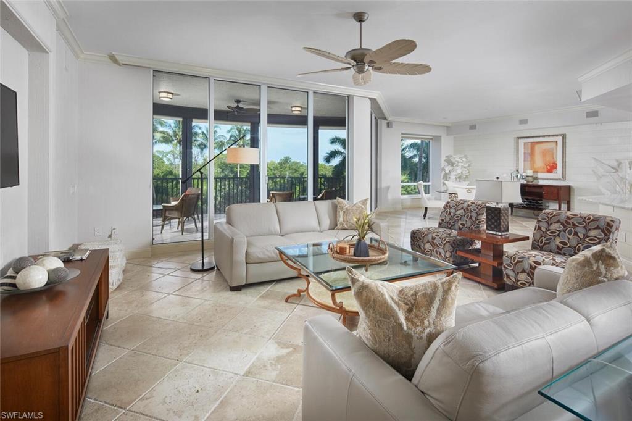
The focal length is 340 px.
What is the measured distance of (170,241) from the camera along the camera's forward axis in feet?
16.5

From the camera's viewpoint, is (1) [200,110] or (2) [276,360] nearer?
(2) [276,360]

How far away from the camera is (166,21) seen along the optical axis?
349cm

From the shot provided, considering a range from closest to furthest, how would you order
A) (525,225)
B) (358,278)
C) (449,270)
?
1. (358,278)
2. (449,270)
3. (525,225)

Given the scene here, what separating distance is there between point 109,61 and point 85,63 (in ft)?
0.91

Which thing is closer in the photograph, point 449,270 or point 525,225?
point 449,270

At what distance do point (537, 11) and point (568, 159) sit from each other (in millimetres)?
6642

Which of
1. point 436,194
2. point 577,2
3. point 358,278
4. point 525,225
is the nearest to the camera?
point 358,278

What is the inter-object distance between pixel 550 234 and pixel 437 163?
26.4 feet

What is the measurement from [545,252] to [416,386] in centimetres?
302

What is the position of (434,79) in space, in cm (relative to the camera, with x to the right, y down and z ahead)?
(199, -221, 568)

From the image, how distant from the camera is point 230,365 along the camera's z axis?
2109mm

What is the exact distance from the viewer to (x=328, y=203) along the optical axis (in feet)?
15.3

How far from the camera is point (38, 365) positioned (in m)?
1.28

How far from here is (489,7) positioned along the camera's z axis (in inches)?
126

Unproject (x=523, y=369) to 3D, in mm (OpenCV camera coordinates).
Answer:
(508, 390, 829)

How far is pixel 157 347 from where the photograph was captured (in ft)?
7.55

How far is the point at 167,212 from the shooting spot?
4969mm

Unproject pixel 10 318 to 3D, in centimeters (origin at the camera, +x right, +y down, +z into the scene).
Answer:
(-136, 48, 150)

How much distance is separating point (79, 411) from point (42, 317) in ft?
1.57

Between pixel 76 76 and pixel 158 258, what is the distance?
2.53 metres

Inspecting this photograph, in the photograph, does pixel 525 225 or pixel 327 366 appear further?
pixel 525 225

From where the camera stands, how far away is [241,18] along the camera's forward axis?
3.42 metres
